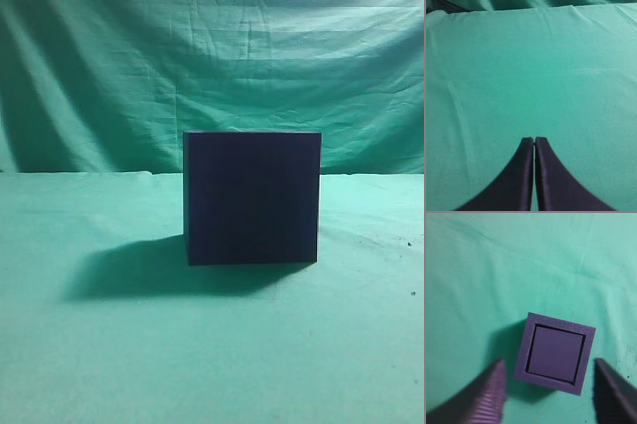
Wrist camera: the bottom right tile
To reach the cube block at (555, 353), the hand has to go right.
The approach depth from the fingertips to the cube block at (555, 353) is about 0.103 m.
